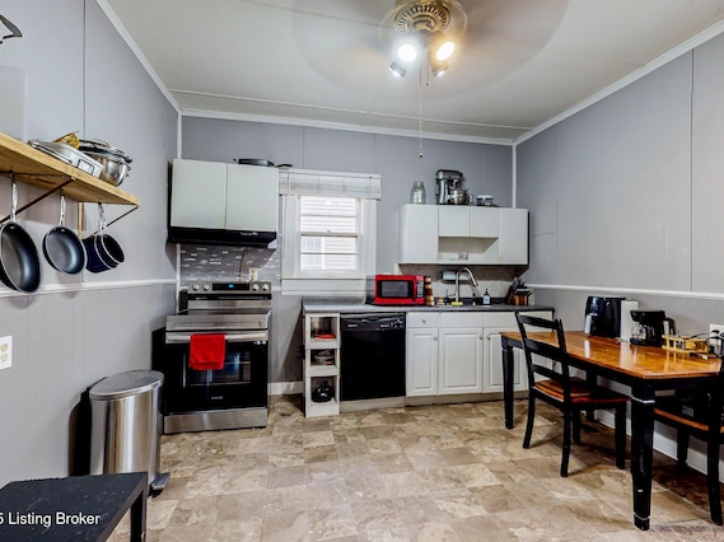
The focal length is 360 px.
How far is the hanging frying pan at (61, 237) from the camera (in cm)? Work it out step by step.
Endpoints: (60, 195), (85, 265)
Real size ≈ 35.3 cm
Apparent size = √((85 - 60)² + (265 - 195)²) = 74 px
Distance from the camera = focal length · real size / apparent size = 360 · 35.3 / 74 = 171.7 cm
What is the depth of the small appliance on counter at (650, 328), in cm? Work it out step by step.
Endpoints: (632, 329), (675, 329)
Real size ≈ 30.5 cm
Apparent size = 675 - 632 = 43 px
Distance from the camera = focal length · real size / apparent size = 360 · 30.5 / 43 = 255.3 cm
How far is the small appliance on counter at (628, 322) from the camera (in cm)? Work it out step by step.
Endpoints: (630, 300), (623, 340)
Real size ≈ 31.3 cm
Apparent size = √((630 - 623)² + (340 - 300)²) = 41 px
Distance from the camera = focal length · real size / apparent size = 360 · 31.3 / 41 = 274.8 cm
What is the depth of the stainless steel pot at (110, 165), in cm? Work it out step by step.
Endpoints: (78, 148), (129, 172)
Real size ≈ 27.8 cm
Apparent size = √((129 - 78)² + (172 - 148)²) = 56 px
Distance from the camera = focal length · real size / apparent size = 360 · 27.8 / 56 = 178.7 cm
